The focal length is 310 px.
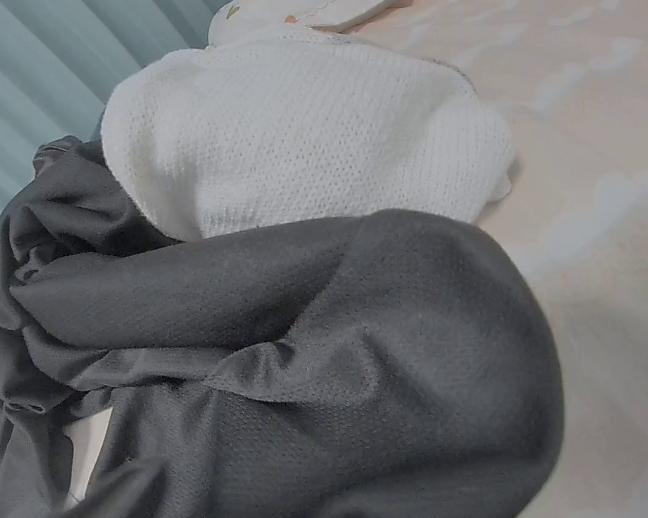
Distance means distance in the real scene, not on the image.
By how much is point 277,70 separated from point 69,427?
0.21 metres

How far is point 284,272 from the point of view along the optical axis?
0.09 metres

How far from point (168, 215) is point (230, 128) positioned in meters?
0.04

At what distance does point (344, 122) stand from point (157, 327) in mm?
94

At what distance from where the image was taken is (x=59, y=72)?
0.85 m

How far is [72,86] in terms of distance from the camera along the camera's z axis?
0.91 m

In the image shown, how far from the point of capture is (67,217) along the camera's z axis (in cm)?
10.4

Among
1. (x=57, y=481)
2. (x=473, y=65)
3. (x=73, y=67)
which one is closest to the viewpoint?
(x=57, y=481)

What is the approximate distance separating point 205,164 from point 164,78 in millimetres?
37

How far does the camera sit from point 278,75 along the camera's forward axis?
101mm

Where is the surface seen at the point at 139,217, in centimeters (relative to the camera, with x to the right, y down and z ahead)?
(-7.4, -1.9, 11.4)

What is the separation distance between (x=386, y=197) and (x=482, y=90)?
0.397 ft

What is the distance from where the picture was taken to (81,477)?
104 mm

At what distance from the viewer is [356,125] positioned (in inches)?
4.02

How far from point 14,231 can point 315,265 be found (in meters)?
0.14

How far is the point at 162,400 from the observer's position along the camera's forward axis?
0.337 feet

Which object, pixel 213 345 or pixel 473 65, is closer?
pixel 213 345

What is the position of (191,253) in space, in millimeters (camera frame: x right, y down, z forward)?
(-43, -2, 96)

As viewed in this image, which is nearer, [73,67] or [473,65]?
[473,65]

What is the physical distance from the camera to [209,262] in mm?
93

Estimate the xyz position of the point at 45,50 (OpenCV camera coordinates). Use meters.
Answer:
(-0.978, -0.846, 0.777)

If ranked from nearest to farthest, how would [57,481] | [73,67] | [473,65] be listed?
[57,481], [473,65], [73,67]

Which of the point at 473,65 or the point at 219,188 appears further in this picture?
the point at 473,65
